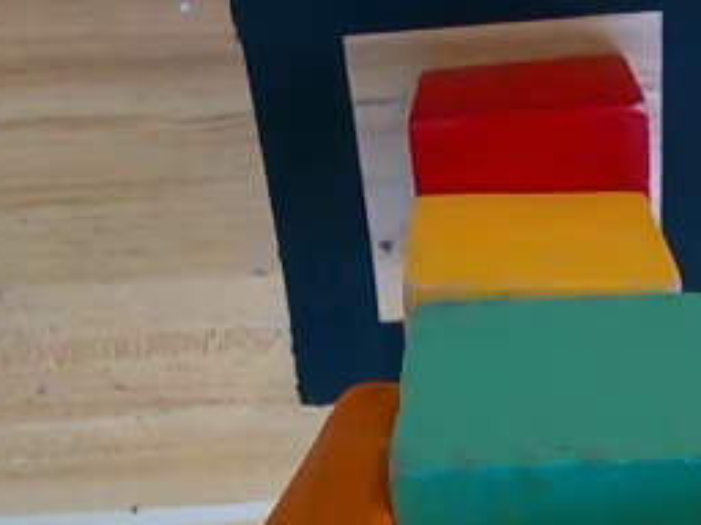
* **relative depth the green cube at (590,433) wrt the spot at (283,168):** -12cm
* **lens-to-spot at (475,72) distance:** 21cm
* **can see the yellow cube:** 1
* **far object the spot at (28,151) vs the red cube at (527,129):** the spot at (28,151)
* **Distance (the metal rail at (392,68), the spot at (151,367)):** can't see any metal rail
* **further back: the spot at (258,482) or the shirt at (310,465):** not in the image
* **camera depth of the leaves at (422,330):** not in the image
